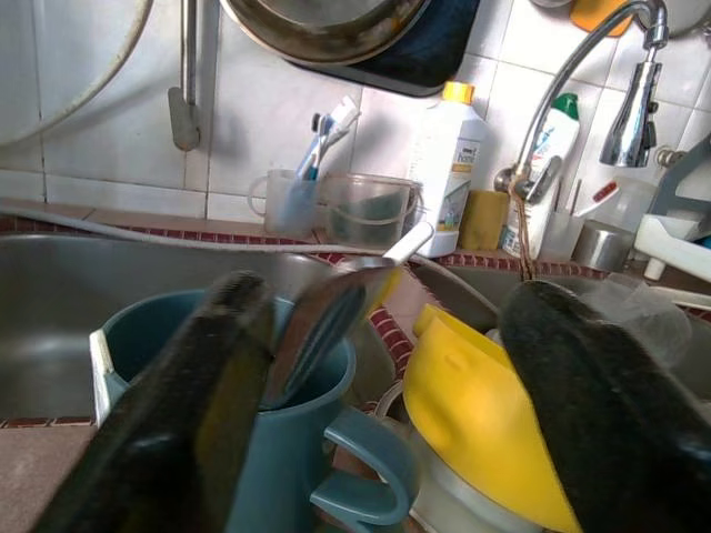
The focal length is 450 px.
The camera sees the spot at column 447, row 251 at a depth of 0.63 m.
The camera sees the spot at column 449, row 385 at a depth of 0.17 m.
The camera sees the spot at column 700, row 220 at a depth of 0.73 m.
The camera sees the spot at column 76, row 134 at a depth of 0.54 m.
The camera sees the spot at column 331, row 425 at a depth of 0.14 m.
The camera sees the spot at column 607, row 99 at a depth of 0.71 m.
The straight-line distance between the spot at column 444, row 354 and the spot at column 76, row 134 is 0.55 m.
